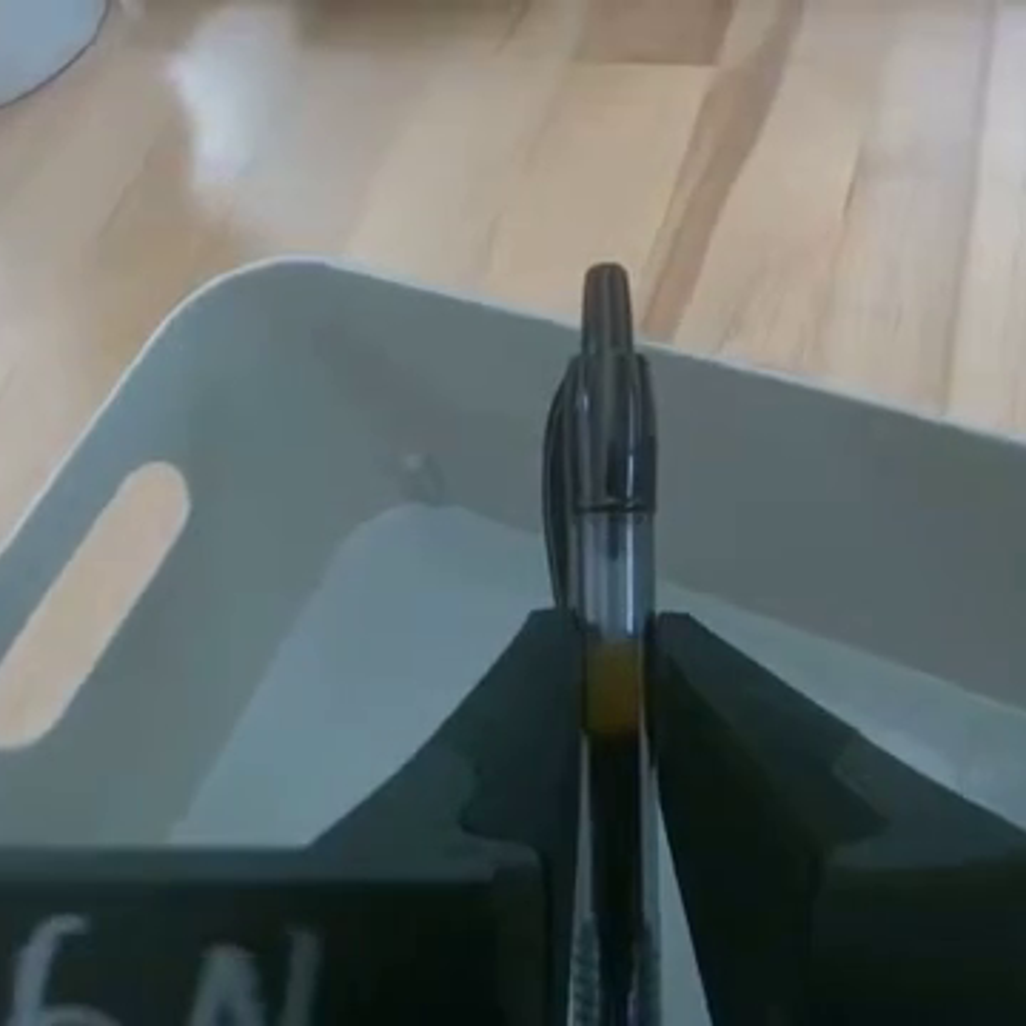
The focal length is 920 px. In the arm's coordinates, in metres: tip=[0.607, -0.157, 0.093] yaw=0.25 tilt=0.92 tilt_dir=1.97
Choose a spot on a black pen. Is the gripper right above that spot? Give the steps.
Black pen: at (605, 488)
Spot straight below the gripper: (588, 666)
Gap right in the image ≈ 0.004 m
Gap up in the image ≈ 0.013 m
Image right, in the arm's axes = (cos(yaw), sin(yaw)) = (cos(0.25), sin(0.25)) = (0.969, 0.247)
Image up, in the arm's axes = (-sin(yaw), cos(yaw)) = (-0.247, 0.969)
Move = gap right × image right + gap up × image up = 0.004 × (0.969, 0.247) + 0.013 × (-0.247, 0.969) = (0.001, 0.014) m
New position = tip + move = (0.607, -0.157) + (0.001, 0.014) = (0.608, -0.143) m
Length of the move = √(0.001² + 0.014²) = 0.014 m
Lined up (within 0.02 m)? 0.014 < 0.02, so yes
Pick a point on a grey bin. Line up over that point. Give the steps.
Grey bin: at (166, 571)
Spot straight below the gripper: (588, 666)
Gap right in the image ≈ -0.094 m
Gap up in the image ≈ 0.050 m
Image right, in the arm's axes = (cos(yaw), sin(yaw)) = (cos(0.25), sin(0.25)) = (0.969, 0.247)
Image up, in the arm's axes = (-sin(yaw), cos(yaw)) = (-0.247, 0.969)
Move = gap right × image right + gap up × image up = -0.094 × (0.969, 0.247) + 0.050 × (-0.247, 0.969) = (-0.103, 0.025) m
New position = tip + move = (0.607, -0.157) + (-0.103, 0.025) = (0.504, -0.132) m
Length of the move = √((-0.103)² + 0.025²) = 0.106 m
Lined up before the move (within 0.02 m)? 0.106 ≥ 0.02, so no
